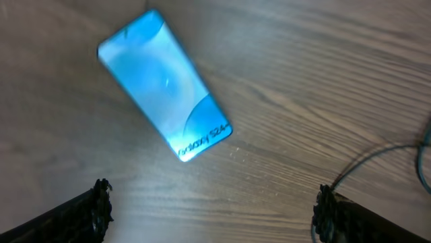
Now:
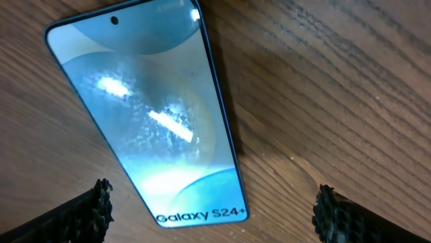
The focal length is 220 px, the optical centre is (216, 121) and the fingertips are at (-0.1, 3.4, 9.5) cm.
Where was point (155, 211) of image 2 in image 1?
[176, 147]
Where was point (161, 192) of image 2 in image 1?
[175, 129]
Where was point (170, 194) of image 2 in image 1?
[180, 128]
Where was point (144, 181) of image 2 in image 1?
[163, 125]
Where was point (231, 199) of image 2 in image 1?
[216, 118]
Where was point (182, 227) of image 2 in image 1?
[196, 156]
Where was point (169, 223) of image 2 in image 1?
[187, 154]
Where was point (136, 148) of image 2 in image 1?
[152, 98]
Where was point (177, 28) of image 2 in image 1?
[153, 27]
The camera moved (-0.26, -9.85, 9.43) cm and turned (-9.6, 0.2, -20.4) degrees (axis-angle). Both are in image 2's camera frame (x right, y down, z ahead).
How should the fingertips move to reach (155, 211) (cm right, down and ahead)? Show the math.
In image 1: (176, 147)
Lens distortion: small
Without the rotation = (176, 147) rotated by (9.6, -0.2, 20.4) degrees = (175, 95)
Disparity in y = 95 - 211 = -116 px
Pixels from centre = 95 - 121 = -26 px
Depth = (focal length * move down - pixels from centre * move ahead) / disparity = (220 * (-9.85) - (-26) * 9.43) / (-116) = (-2167 - (-245.18)) / (-116) = -1921.82 / (-116) = 16.6 cm
Right of the camera = (x - centre x) * depth / focal length = (155 - 216) * 16.6 / 220 = -4.6 cm
Down from the camera = (y - centre y) * depth / focal length = (211 - 121) * 16.6 / 220 = 6.8 cm
Offset = (right, down, depth) - fingertips = (-4.6, 6.8, 16.6) - (-0.1, 3.4, 9.5) = (-4.5, 3.4, 7.1) cm
Would the fingertips close on that exact spot? no
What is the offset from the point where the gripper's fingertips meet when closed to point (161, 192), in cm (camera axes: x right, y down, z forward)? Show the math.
In image 1: (175, 129)
Lens distortion: small
Without the rotation = (175, 129) rotated by (9.6, -0.2, 20.4) degrees = (180, 78)
Disparity in y = 78 - 192 = -114 px
Pixels from centre = 78 - 121 = -43 px
Depth = (focal length * move down - pixels from centre * move ahead) / disparity = (220 * (-9.85) - (-43) * 9.43) / (-114) = (-2167 - (-405.49)) / (-114) = -1761.51 / (-114) = 15.5 cm
Right of the camera = (x - centre x) * depth / focal length = (161 - 216) * 15.5 / 220 = -3.9 cm
Down from the camera = (y - centre y) * depth / focal length = (192 - 121) * 15.5 / 220 = 5.0 cm
Offset = (right, down, depth) - fingertips = (-3.9, 5.0, 15.5) - (-0.1, 3.4, 9.5) = (-3.8, 1.6, 6.0) cm
Would the fingertips close on that exact spot? no
